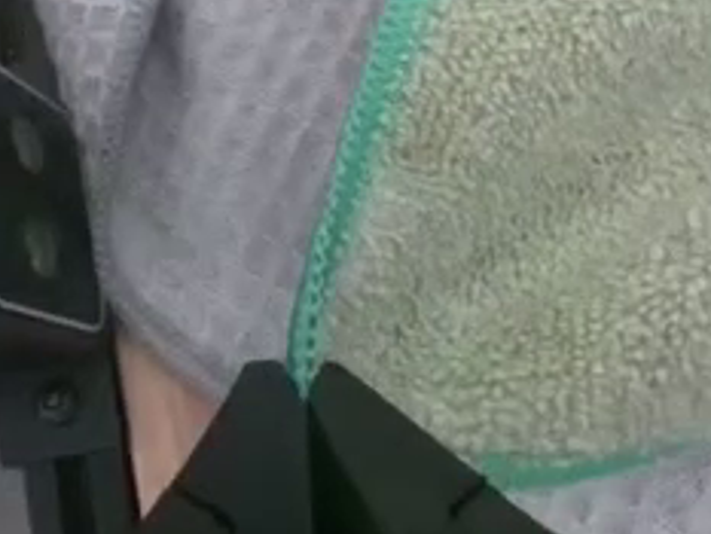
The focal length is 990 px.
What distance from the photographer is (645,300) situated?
15.3 cm

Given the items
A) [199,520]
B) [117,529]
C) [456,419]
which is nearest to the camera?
[199,520]

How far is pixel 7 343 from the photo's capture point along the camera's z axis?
0.157 metres

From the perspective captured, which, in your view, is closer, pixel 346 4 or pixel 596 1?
pixel 596 1

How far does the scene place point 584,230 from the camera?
0.158 metres

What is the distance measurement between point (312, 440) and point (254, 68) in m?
0.105

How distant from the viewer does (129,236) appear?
0.180 meters

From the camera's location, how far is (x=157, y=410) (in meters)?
0.179

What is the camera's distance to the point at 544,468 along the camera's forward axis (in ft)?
0.507

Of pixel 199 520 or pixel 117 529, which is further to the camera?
pixel 117 529

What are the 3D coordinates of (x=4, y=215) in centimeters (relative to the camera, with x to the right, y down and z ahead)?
(-5.5, -0.8, 14.9)

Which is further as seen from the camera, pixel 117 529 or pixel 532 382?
pixel 117 529

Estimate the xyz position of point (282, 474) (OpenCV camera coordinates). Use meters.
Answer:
(-0.006, 0.016, 0.078)

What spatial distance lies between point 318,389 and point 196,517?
31mm

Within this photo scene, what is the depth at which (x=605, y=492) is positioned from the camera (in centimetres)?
16.3

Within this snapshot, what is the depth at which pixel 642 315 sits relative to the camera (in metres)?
0.152

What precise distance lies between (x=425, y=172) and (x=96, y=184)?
0.062 meters

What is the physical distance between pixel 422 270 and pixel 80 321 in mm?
59

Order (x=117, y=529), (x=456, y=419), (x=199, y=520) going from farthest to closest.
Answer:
(x=117, y=529), (x=456, y=419), (x=199, y=520)

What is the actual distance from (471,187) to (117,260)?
67 millimetres

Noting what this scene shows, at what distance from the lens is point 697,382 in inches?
6.03

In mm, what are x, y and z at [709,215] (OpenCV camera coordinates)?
(51, -8, 156)

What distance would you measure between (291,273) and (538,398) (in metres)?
0.048
